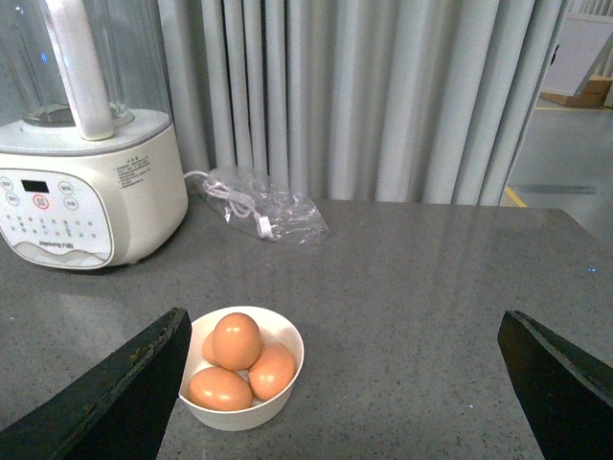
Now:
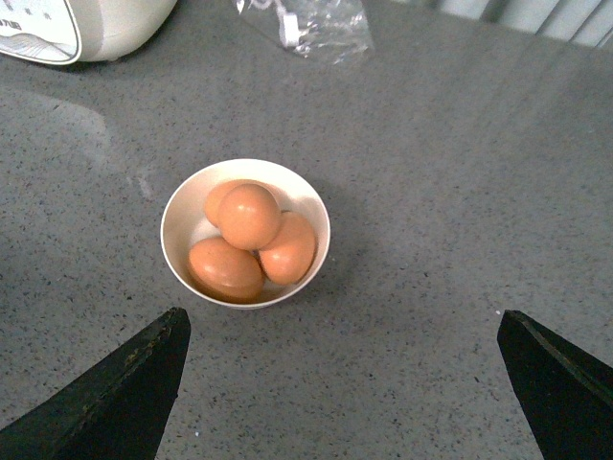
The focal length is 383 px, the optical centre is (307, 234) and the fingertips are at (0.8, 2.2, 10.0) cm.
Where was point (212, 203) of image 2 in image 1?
[208, 343]
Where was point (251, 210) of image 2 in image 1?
[238, 330]
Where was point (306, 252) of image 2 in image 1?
[286, 367]
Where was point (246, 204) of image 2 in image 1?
[233, 326]
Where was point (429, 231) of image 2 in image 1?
[394, 348]
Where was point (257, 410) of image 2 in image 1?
out of view
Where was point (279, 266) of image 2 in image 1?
[264, 381]
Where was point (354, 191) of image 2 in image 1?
[327, 327]
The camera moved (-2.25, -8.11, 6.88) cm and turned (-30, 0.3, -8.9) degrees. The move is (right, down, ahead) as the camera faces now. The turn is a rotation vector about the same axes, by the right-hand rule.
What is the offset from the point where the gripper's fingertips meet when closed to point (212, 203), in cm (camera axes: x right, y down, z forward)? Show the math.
Same point in image 1: (208, 343)
Lens distortion: small
Without the rotation = (208, 343) rotated by (30, -0.3, 8.9) degrees = (206, 121)
Disparity in y = 121 − 203 = -82 px
Pixels from centre = 121 − 234 = -113 px
Depth = (focal length × move down − pixels from centre × move ahead) / disparity = (383 × (-8.11) − (-113) × 6.88) / (-82) = (-3106.13 − (-777.44)) / (-82) = -2328.69 / (-82) = 28.4 cm
Right of the camera = (x − centre x) × depth / focal length = (212 − 307) × 28.4 / 383 = -7.0 cm
Down from the camera = (y − centre y) × depth / focal length = (203 − 234) × 28.4 / 383 = -2.3 cm
Offset = (right, down, depth) − fingertips = (-7.0, -2.3, 28.4) − (0.8, 2.2, 10.0) = (-7.8, -4.5, 18.4) cm
Between the fingers? no
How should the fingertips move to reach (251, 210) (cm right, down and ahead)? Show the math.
Same point in image 1: (238, 330)
Lens distortion: small
Without the rotation = (238, 330) rotated by (30, -0.3, 8.9) degrees = (237, 113)
Disparity in y = 113 − 210 = -97 px
Pixels from centre = 113 − 234 = -121 px
Depth = (focal length × move down − pixels from centre × move ahead) / disparity = (383 × (-8.11) − (-121) × 6.88) / (-97) = (-3106.13 − (-832.48)) / (-97) = -2273.65 / (-97) = 23.4 cm
Right of the camera = (x − centre x) × depth / focal length = (251 − 307) × 23.4 / 383 = -3.4 cm
Down from the camera = (y − centre y) × depth / focal length = (210 − 234) × 23.4 / 383 = -1.5 cm
Offset = (right, down, depth) − fingertips = (-3.4, -1.5, 23.4) − (0.8, 2.2, 10.0) = (-4.2, -3.7, 13.4) cm
Between the fingers? no
